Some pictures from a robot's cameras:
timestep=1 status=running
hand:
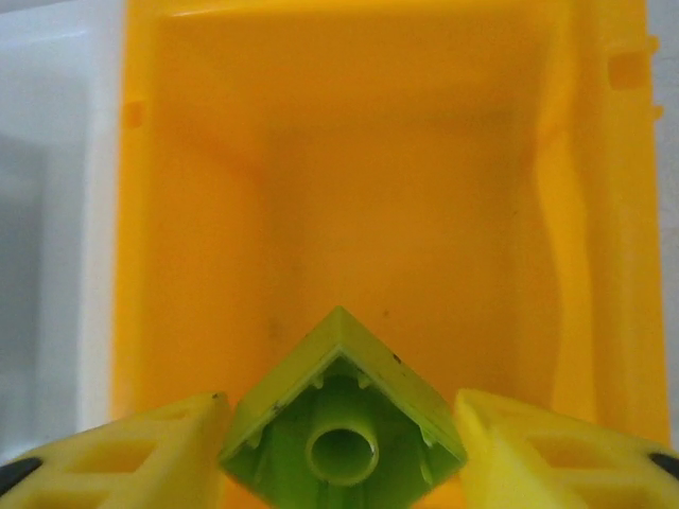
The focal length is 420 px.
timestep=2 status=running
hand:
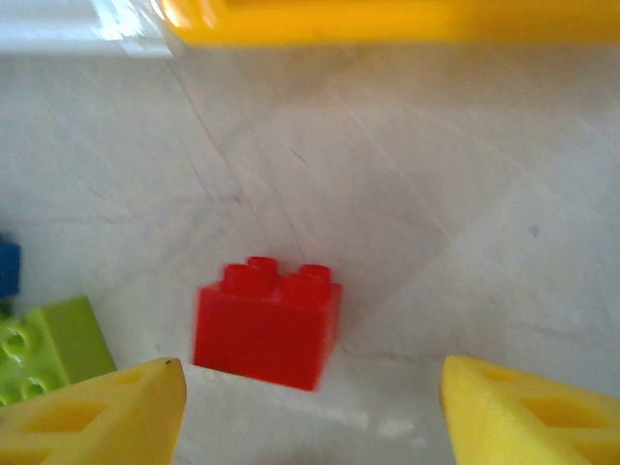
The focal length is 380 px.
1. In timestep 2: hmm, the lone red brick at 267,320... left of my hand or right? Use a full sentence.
To center on the lone red brick at 267,320, the arm must translate left.
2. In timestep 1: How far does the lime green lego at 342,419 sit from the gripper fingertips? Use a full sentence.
The separation between the fingertips and the lime green lego at 342,419 measures 1.2 centimeters.
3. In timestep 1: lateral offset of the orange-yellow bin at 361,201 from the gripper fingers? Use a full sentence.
The lateral offset of the orange-yellow bin at 361,201 from the gripper fingertips is 0.9 centimeters to the right.
